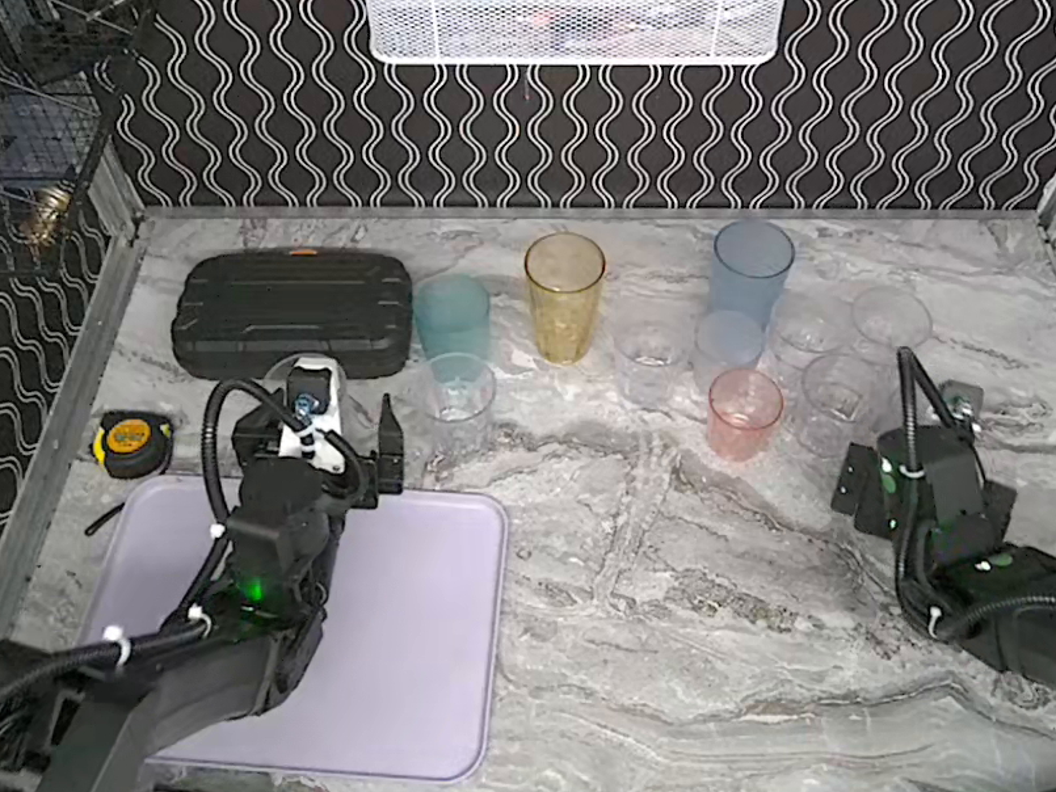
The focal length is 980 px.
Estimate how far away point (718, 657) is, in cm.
88.4
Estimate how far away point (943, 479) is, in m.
0.680
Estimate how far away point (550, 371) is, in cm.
107.6
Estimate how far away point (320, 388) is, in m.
0.746
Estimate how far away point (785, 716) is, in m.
0.853
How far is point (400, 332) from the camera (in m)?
1.045
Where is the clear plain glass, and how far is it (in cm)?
(653, 345), 107.5 cm
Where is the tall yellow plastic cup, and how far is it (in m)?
(564, 276), 0.996 m
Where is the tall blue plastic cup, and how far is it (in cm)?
(752, 258), 99.4 cm
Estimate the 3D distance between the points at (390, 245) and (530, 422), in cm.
31.0
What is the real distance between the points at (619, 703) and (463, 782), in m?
0.149
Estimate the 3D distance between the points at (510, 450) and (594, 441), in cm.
8.8
